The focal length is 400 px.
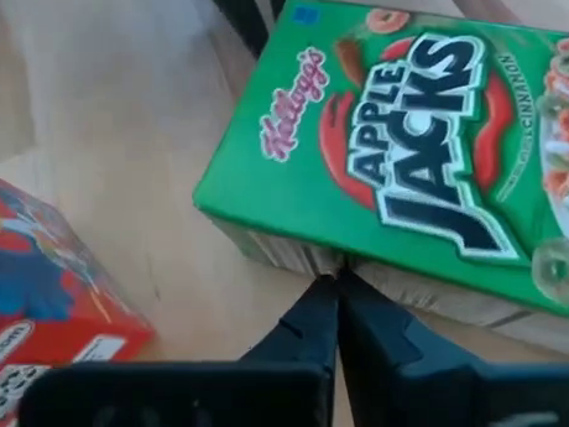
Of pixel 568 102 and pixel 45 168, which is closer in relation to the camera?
pixel 568 102

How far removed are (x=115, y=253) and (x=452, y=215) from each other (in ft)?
0.378

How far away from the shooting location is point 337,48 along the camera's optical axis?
11.0cm

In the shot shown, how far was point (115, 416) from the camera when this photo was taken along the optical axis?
0.119ft

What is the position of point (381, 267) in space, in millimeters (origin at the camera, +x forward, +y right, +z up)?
(90, 22, -12)

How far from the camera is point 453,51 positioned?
10.2 centimetres

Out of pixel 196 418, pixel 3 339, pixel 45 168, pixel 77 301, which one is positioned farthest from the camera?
pixel 45 168

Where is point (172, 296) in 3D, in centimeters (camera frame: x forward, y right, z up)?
(13.6, -3.8, -2.8)

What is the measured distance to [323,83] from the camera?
0.347 feet

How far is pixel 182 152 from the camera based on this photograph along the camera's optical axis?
0.157m

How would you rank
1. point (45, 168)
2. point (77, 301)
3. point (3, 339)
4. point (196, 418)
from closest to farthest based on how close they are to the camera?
point (196, 418)
point (3, 339)
point (77, 301)
point (45, 168)

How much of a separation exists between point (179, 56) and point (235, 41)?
25 millimetres

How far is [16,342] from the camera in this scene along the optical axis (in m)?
0.084

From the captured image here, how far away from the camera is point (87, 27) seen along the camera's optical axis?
0.627 ft

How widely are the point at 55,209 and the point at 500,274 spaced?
0.152 metres

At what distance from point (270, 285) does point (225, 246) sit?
21 millimetres

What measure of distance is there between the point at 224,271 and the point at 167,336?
0.028 m

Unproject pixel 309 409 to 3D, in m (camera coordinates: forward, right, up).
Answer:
(0.035, 0.002, -0.017)

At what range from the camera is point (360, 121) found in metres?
0.099

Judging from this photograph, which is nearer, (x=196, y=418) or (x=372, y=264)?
(x=196, y=418)

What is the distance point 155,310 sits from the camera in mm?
136

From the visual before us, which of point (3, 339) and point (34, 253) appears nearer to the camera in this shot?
point (3, 339)
